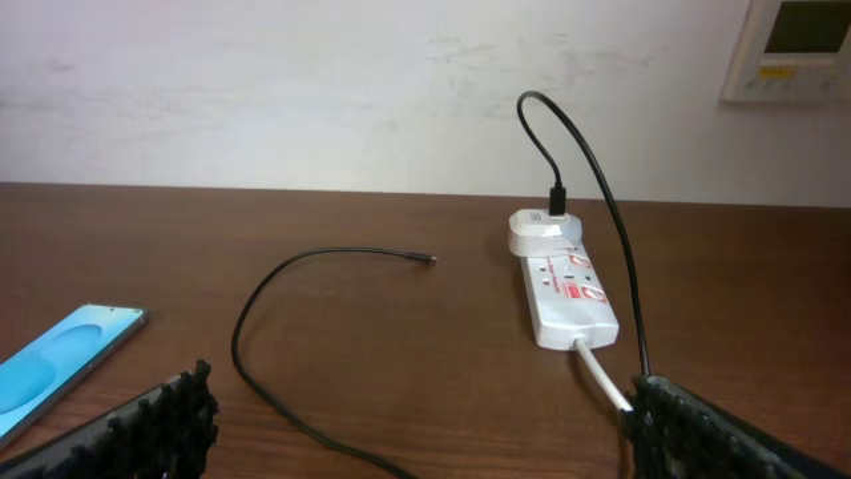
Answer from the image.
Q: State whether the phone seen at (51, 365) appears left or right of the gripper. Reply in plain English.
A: Aligning the TCP with the phone seen at (51, 365) requires a shift to the left.
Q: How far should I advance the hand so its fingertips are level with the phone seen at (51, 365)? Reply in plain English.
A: In the pointing direction, the distance still to close between the jaws and the phone seen at (51, 365) is 7.1 inches.
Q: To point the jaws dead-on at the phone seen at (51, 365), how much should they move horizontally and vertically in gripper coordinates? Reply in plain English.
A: In the end effector's frame, pointing the fingers straight at the phone seen at (51, 365) calls for a shift of 11.0 inches to the left and 5.9 inches down.
